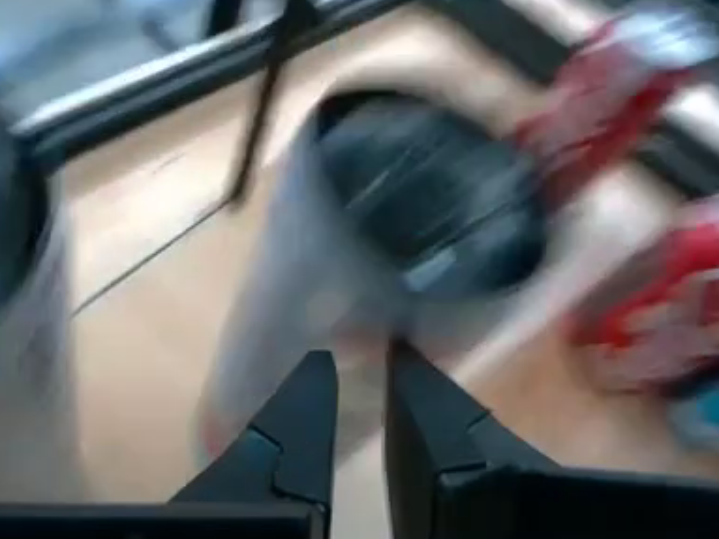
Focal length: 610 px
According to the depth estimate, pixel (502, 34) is 54.5 cm from the camera.
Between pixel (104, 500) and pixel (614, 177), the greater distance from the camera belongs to pixel (614, 177).
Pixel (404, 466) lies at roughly 8.9 cm from the camera.
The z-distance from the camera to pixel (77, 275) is 29.4 cm.
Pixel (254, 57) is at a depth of 42.2 cm.
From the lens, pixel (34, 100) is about 33.5 cm away.
